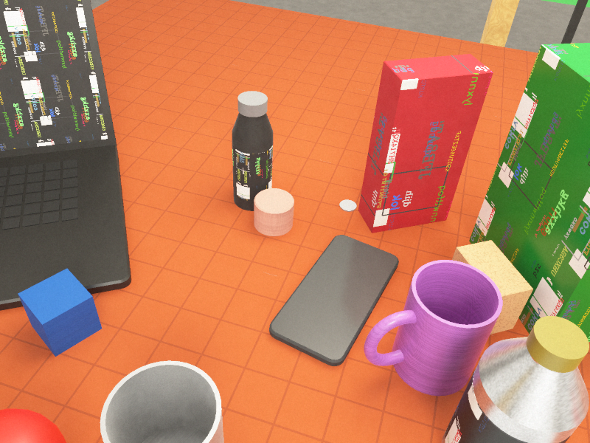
Query: What's the camera's distance to the spot at pixel (561, 323) in centimetres? Digits only.
Result: 31.1
Query: Do you think the spot at pixel (565, 308) or the box located at (420, 139) is closer to the camera?
Result: spot at pixel (565, 308)
Query: depth from camera for the phone located at (335, 300)
I need it in centimetres. Digits only.
Result: 50.4
Query: what's the real distance the phone located at (335, 300) to the spot at pixel (205, 36)
I need it in centimetres. Digits only.
Result: 64.6
Query: the spot at pixel (37, 199) vs the spot at pixel (205, 36), which is further away
Result: spot at pixel (205, 36)
Query: Tell me which of the spot at pixel (464, 320) and the spot at pixel (61, 76) is more distant from the lens.
Result: spot at pixel (61, 76)
Query: Distance, the box located at (420, 139) to the bottle located at (251, 149) in centimetres? Digits only.
Result: 17.0
